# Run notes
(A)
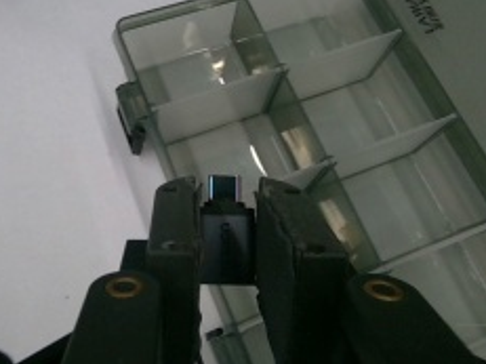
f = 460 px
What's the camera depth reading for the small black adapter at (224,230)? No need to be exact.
Approx. 9 cm
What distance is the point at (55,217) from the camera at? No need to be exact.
Approx. 21 cm
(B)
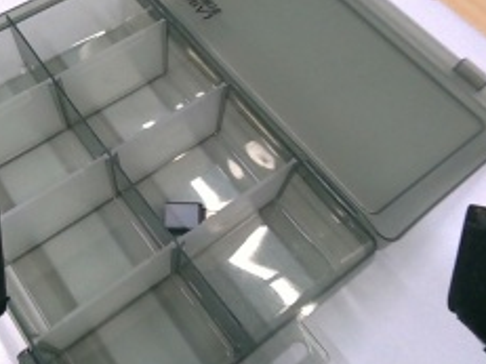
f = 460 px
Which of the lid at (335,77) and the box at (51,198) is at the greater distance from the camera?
The lid
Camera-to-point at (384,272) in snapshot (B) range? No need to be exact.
Approx. 23 cm
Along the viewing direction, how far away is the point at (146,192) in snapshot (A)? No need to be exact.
Approx. 23 cm
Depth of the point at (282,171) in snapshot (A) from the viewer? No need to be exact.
Approx. 24 cm
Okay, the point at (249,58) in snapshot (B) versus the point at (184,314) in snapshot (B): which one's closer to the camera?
The point at (184,314) in snapshot (B)
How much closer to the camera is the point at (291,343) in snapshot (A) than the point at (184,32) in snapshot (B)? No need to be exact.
16 cm
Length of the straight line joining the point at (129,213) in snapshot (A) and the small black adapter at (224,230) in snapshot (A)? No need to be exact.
Approx. 15 cm
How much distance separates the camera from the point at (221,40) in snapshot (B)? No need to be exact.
Approx. 26 cm
